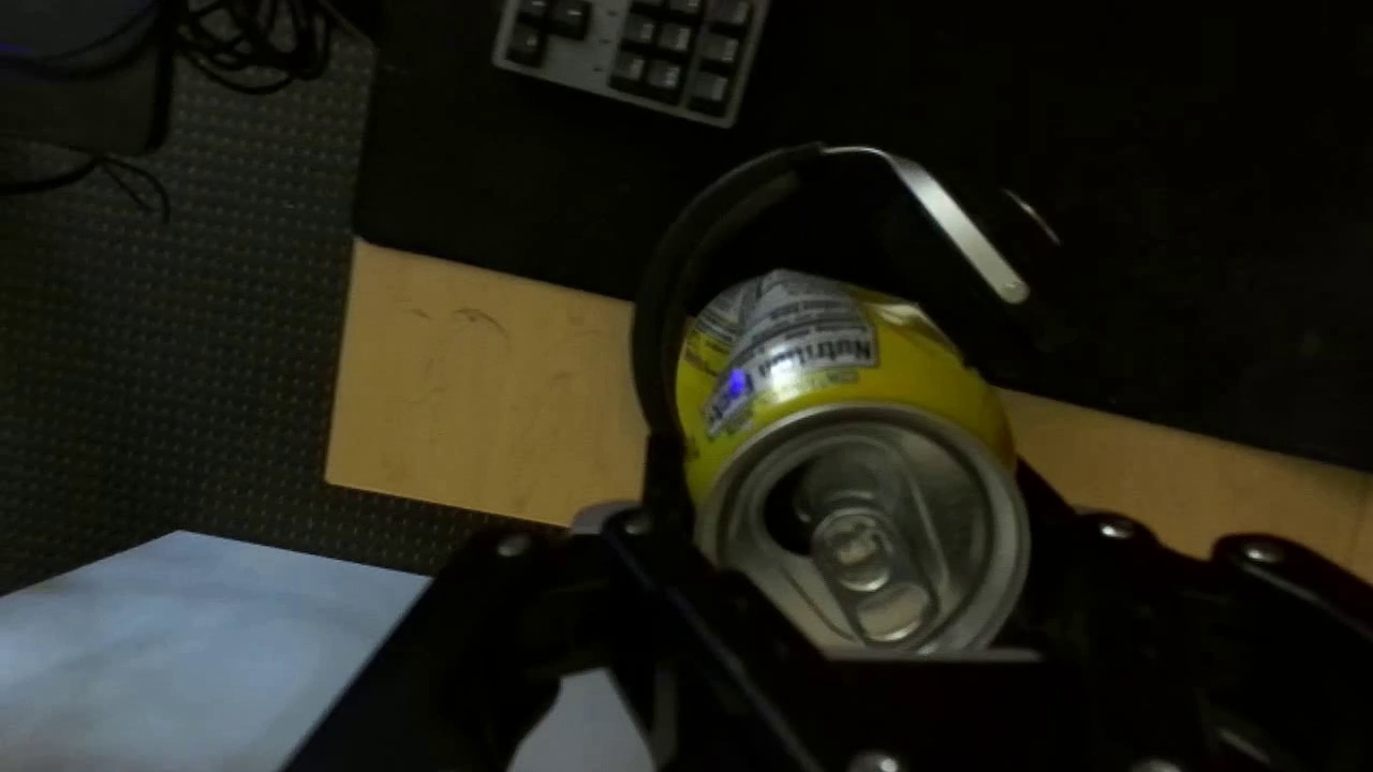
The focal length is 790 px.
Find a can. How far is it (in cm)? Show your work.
Position in the image: (855, 496)
Endpoints: (688, 484), (1011, 440)
Size in pixels = √((1011 − 688)² + (484 − 440)²) = 326 px
Actual size ≈ 6.0 cm
Depth = focal length × actual size / size in pixels = 790 × 6.0 / 326 = 14.5 cm
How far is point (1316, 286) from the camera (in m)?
0.42
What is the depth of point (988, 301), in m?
0.36
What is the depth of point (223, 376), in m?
1.18
